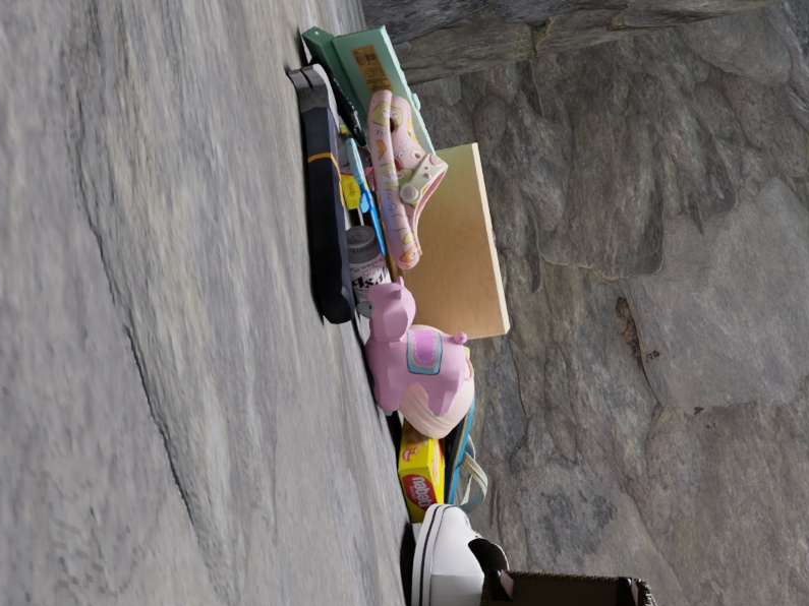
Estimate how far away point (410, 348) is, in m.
0.999
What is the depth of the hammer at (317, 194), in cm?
86.3
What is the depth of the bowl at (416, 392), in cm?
116.8
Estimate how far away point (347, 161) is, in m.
1.207
